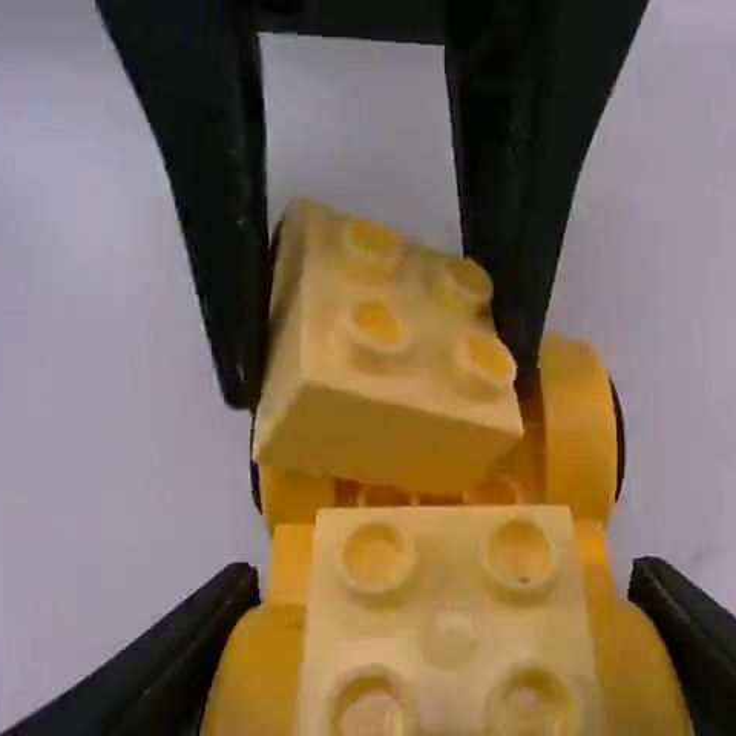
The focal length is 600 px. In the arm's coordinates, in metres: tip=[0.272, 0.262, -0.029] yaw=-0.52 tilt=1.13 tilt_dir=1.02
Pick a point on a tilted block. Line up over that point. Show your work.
Tilted block: at (381, 345)
Spot straight below the gripper: (450, 595)
Error right in the picture ≈ -0.011 m
Error up in the picture ≈ 0.020 m
Picture right, in the arm's axes = (cos(yaw), sin(yaw)) = (cos(-0.52), sin(-0.52)) = (0.868, -0.497)
Picture up, in the arm's axes = (-sin(yaw), cos(yaw)) = (0.497, 0.868)
Move = error right × picture right + error up × picture up = -0.011 × (0.868, -0.497) + 0.020 × (0.497, 0.868) = (0.000, 0.023) m
Goal = tip + move = (0.272, 0.262) + (0.000, 0.023) = (0.272, 0.285) m
Length of the move = √(0.000² + 0.023²) = 0.023 m
Lined up before moving (within 0.02 m)? 0.023 ≥ 0.02, so no
